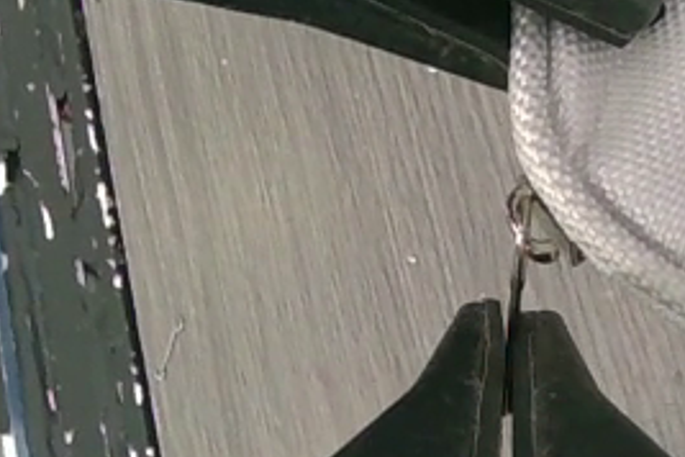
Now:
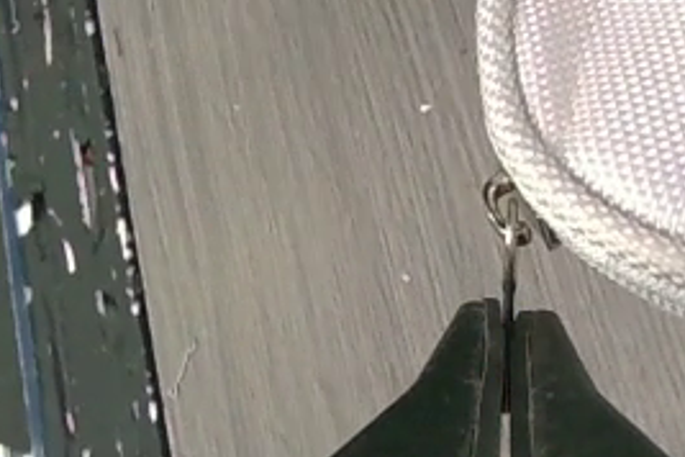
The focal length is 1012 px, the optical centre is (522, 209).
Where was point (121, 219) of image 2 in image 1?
[102, 182]
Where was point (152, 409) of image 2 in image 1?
[137, 391]
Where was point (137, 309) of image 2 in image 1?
[119, 281]
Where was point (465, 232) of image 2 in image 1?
[477, 210]
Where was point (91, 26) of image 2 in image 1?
out of view
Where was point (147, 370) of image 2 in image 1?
[131, 349]
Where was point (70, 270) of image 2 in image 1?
[48, 236]
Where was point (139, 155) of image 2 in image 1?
[120, 112]
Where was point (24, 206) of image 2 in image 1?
out of view
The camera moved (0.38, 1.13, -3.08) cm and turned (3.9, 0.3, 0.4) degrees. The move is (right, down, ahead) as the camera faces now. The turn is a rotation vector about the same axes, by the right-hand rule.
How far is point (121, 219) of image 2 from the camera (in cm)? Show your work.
In image 1: (102, 182)
Lens distortion: small
With the camera's turn undone = (102, 182) rotated by (-3.9, -0.3, -0.4) degrees = (96, 254)
Disparity in y = 254 − 219 = 35 px
Pixels from centre = 254 − 209 = 45 px
Depth = (focal length × move down − pixels from centre × move ahead) ÷ disparity = (1012 × 1.13 − 45 × (-3.08)) ÷ 35 = (1143.56 − (-138.6)) ÷ 35 = 1282.16 ÷ 35 = 36.6 cm
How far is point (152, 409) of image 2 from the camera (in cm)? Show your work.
In image 1: (137, 391)
Lens distortion: small
With the camera's turn undone = (137, 391) rotated by (-3.9, -0.3, -0.4) degrees = (127, 466)
Disparity in y = 466 − 409 = 57 px
Pixels from centre = 466 − 209 = 257 px
Depth = (focal length × move down − pixels from centre × move ahead) ÷ disparity = (1012 × 1.13 − 257 × (-3.08)) ÷ 57 = (1143.56 − (-791.56)) ÷ 57 = 1935.12 ÷ 57 = 33.9 cm
